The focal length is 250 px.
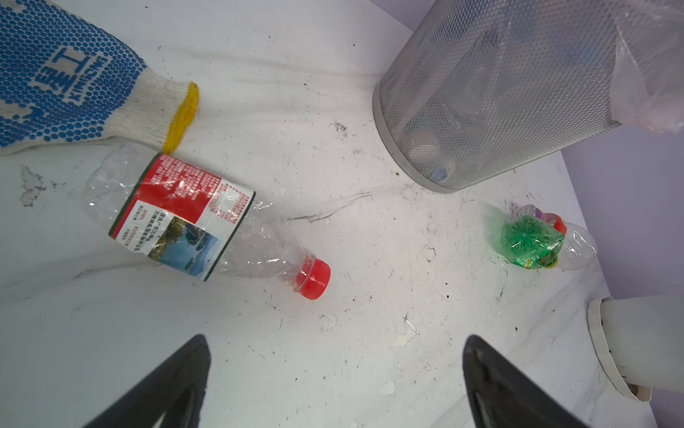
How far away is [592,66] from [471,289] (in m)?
0.258

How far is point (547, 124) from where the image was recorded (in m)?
0.244

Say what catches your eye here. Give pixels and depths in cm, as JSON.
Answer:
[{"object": "blue-dotted glove", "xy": [57, 75], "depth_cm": 19.1}, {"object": "red-capped bottle", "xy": [189, 215], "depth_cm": 16.9}]

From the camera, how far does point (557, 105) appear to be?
22.6 centimetres

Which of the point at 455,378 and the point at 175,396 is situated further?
the point at 455,378

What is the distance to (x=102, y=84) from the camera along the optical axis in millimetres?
203

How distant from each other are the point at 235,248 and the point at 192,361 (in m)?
0.104

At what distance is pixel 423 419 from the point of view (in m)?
0.257

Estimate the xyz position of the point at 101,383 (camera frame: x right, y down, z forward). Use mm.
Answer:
(-151, 99, 159)

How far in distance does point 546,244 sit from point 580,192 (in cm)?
52.4

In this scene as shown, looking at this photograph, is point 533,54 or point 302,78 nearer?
point 533,54

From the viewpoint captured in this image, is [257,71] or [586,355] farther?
[586,355]

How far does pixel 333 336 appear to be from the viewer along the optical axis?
239 millimetres

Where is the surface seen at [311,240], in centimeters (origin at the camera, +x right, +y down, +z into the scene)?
(-3.2, 2.5, 25.8)

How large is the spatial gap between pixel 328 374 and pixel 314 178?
18.0 centimetres

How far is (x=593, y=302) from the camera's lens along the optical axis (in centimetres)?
49.8

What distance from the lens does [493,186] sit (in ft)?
1.550

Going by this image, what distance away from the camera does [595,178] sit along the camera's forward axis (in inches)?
27.23
